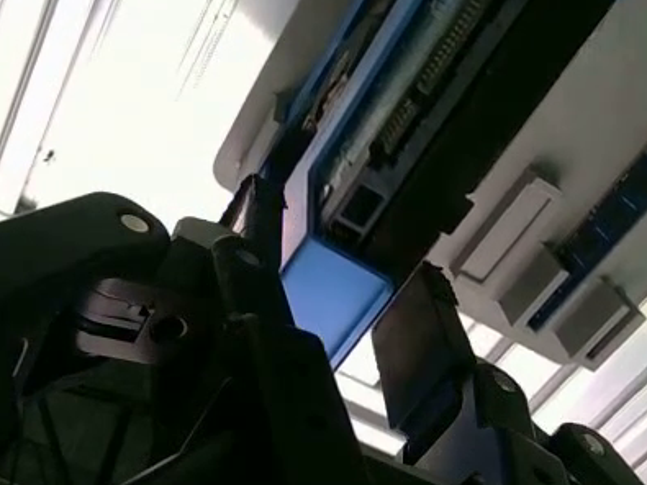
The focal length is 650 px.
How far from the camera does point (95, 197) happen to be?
0.346 feet

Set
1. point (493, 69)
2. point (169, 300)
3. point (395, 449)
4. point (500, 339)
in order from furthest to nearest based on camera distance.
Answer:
point (395, 449), point (500, 339), point (493, 69), point (169, 300)

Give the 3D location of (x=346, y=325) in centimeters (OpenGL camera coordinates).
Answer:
(0.5, -1.8, -13.8)

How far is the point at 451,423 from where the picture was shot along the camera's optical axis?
4.56 inches

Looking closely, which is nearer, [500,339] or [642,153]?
[642,153]

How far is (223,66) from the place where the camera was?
0.891 ft

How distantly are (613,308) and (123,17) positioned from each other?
244mm

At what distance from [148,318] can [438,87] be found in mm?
67

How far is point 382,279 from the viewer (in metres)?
0.135

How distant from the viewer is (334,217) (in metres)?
0.133

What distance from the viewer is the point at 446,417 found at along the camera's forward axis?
0.123m

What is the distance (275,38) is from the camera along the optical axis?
26.7cm

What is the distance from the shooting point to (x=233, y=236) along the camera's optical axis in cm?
12.0

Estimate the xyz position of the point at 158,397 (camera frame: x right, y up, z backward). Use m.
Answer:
(-0.027, -0.025, -0.102)

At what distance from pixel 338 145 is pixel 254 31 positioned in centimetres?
13.9

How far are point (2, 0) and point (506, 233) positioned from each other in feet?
0.751

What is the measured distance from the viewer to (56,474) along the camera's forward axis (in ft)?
3.885

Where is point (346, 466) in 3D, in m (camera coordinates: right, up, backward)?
(0.003, -0.026, -0.074)

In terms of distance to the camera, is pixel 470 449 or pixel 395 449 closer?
pixel 470 449

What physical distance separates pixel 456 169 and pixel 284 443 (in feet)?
0.242

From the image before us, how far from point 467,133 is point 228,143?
0.171 meters

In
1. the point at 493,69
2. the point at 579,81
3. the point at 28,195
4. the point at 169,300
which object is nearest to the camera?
the point at 169,300

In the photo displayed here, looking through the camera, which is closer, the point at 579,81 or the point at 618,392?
the point at 579,81
